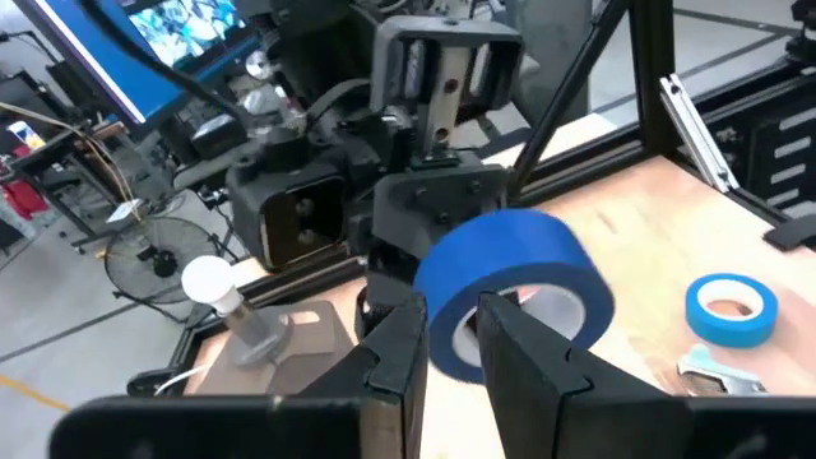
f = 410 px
The Euclidean distance from the gripper fingertips to the blue tape roll at (732, 332) is 13 inches.
